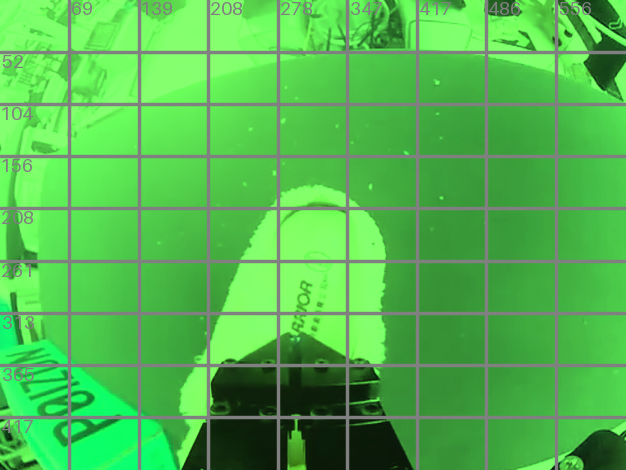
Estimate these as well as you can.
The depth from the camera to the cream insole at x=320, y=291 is 14.4 cm.
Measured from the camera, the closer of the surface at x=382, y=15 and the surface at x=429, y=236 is the surface at x=429, y=236.
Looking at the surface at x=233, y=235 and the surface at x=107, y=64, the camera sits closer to the surface at x=233, y=235.
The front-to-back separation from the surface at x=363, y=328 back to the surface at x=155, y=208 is 12.1 cm.
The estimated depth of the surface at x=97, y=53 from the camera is 97.2 cm.
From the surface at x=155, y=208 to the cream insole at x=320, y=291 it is 18.7 cm.
